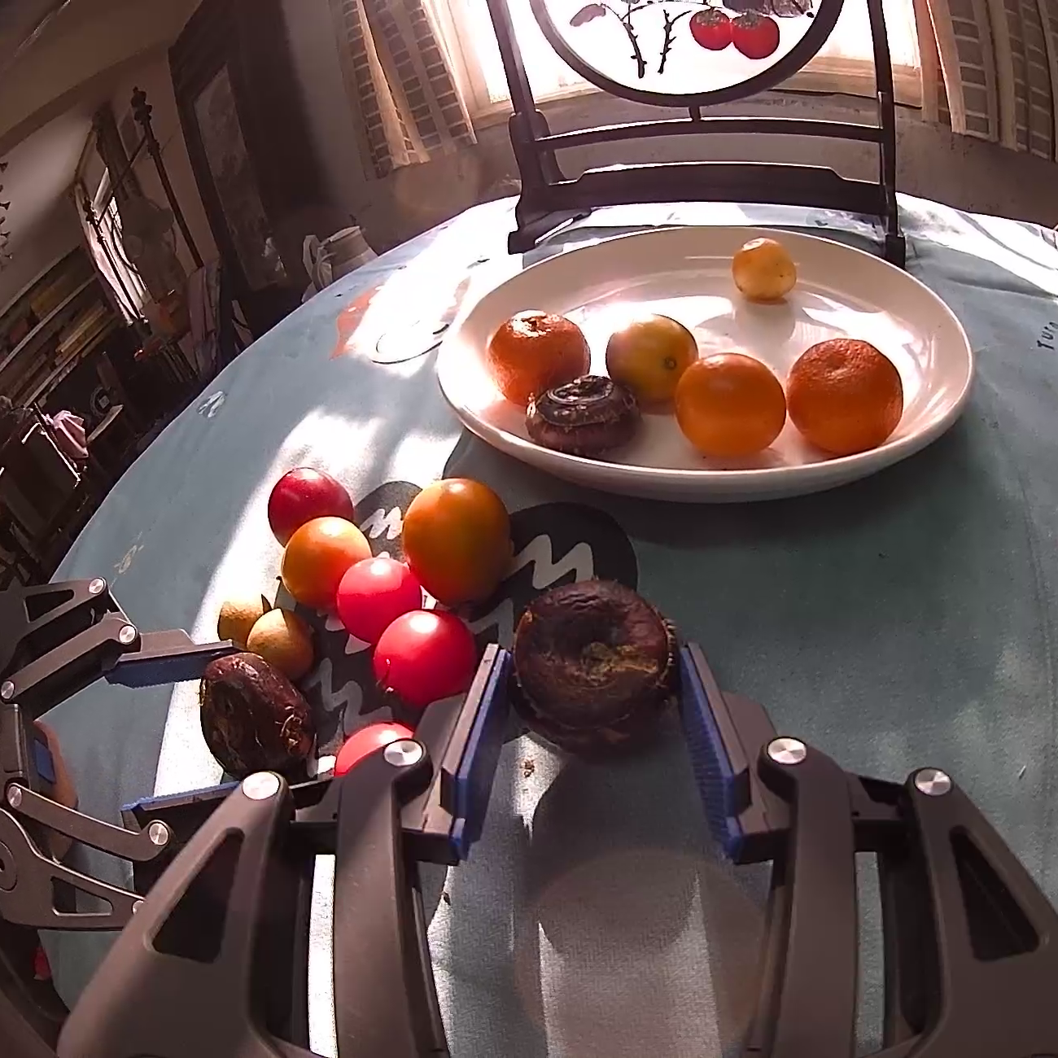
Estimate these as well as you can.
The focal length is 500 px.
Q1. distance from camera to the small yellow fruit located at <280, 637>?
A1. approximately 15.1 cm

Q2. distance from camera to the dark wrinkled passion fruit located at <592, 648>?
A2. approximately 11.3 cm

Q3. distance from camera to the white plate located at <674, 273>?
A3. approximately 29.4 cm

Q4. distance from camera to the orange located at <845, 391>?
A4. approximately 15.0 cm

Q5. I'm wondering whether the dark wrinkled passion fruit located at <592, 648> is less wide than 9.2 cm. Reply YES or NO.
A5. YES

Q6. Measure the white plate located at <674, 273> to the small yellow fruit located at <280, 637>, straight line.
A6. approximately 29.9 cm

